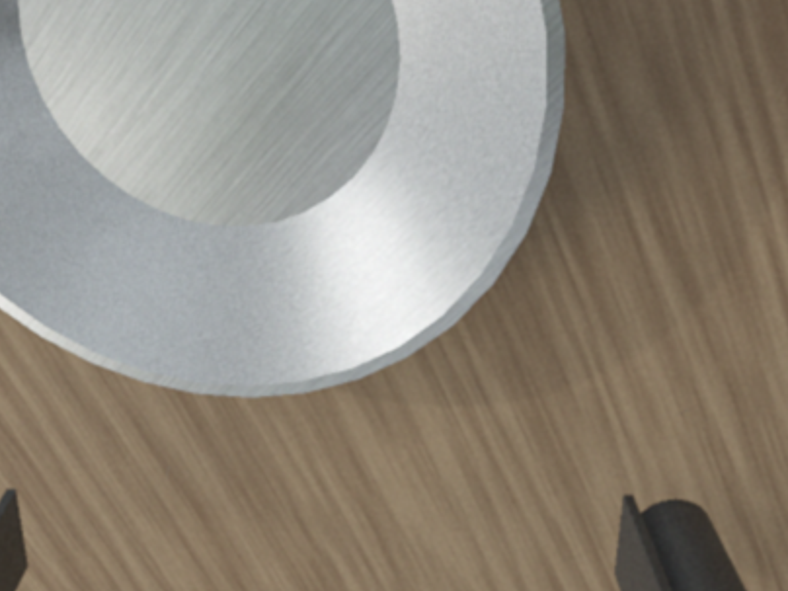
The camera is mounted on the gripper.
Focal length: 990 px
- Suppose you drive the end effector forward by 0.033 meters. Would you still come up short of the plate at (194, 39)?
- Yes.
- what's the side-to-side gap from the fingers to the plate
Roughly is fine.
- Lining my fingers up with the plate takes a sideways move of 0.03 meters to the left.
